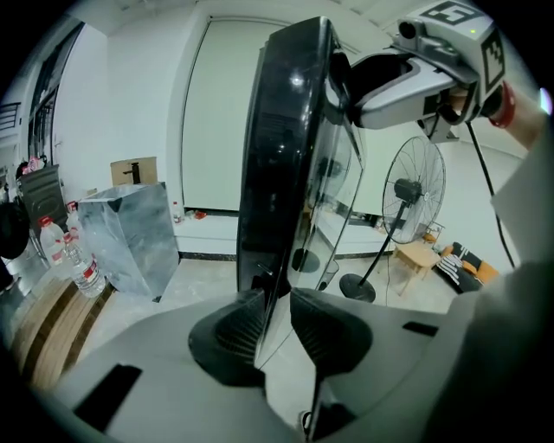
Depth comparison of the glossy black fridge door at (286, 129) and the spot at (237, 208): the farther is the spot at (237, 208).
Seen from the camera, of the spot at (353, 230) and the spot at (182, 260) the further one is the spot at (353, 230).
Measured from the camera, the spot at (351, 224) is 173 cm away.
Of the two, the spot at (153, 213) and the spot at (318, 118), the farther is the spot at (153, 213).
The camera sees the spot at (284, 340) at a depth of 73 cm.
